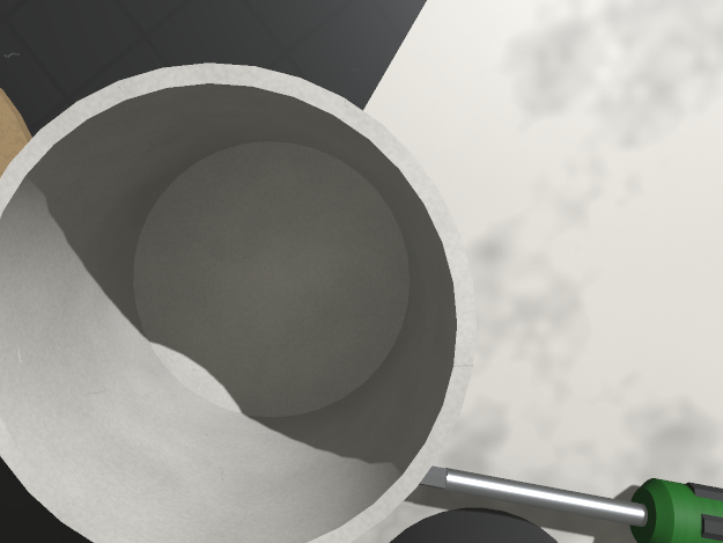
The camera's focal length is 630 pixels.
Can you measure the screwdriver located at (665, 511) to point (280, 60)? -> 153 mm.
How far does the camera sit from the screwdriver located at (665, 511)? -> 163 mm.
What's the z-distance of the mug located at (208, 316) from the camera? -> 170 mm.
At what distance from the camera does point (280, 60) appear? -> 169 mm.
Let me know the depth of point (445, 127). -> 171 mm.
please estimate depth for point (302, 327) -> 171 mm.
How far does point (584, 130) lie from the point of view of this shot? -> 172 mm.
